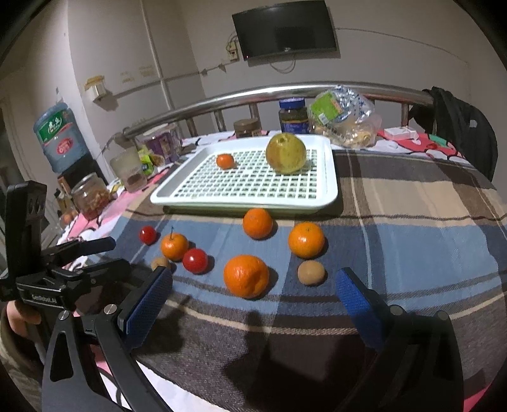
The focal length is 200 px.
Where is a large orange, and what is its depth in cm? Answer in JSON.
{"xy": [245, 273], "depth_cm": 16.9}
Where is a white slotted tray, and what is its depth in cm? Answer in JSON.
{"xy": [198, 183], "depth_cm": 37.8}
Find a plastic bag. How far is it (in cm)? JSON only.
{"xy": [340, 113], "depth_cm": 37.7}
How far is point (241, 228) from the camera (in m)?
0.271
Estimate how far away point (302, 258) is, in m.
0.211
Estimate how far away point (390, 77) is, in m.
0.980
